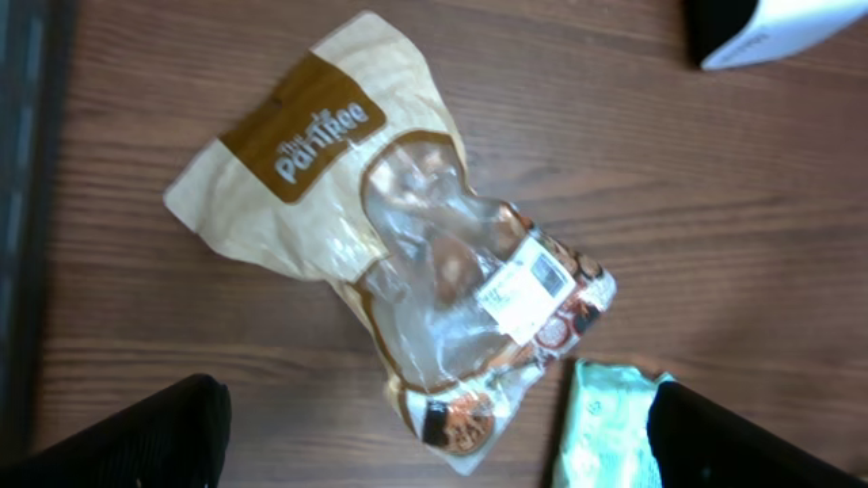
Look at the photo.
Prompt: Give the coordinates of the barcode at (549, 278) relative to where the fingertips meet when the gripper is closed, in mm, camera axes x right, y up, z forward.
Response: (64, 15, 148)

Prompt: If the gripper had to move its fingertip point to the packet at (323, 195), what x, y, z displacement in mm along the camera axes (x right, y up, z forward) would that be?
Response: (-51, 57, 111)

